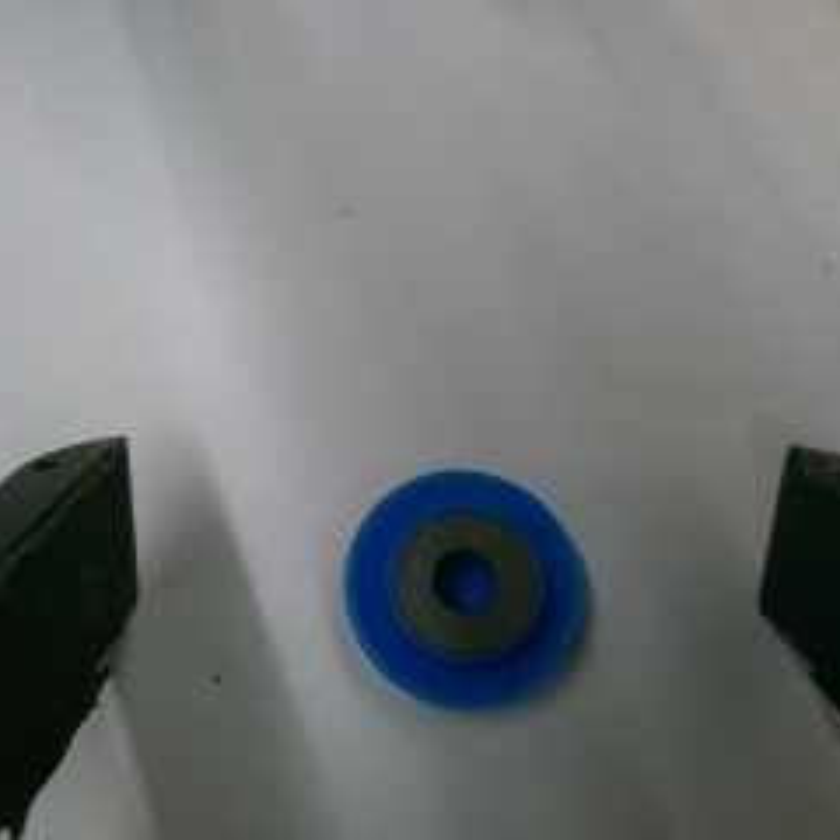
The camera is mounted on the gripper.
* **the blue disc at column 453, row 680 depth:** 9.1 cm
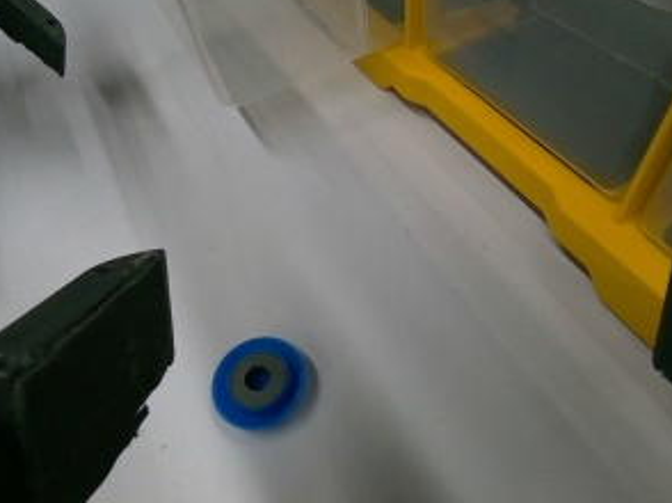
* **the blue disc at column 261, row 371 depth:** 15.8 cm
